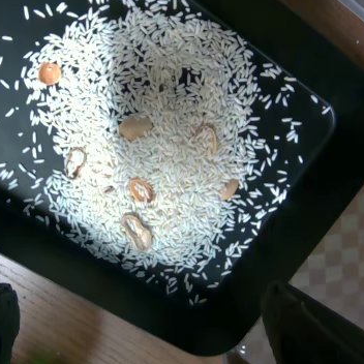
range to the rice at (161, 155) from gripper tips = 5.0 in
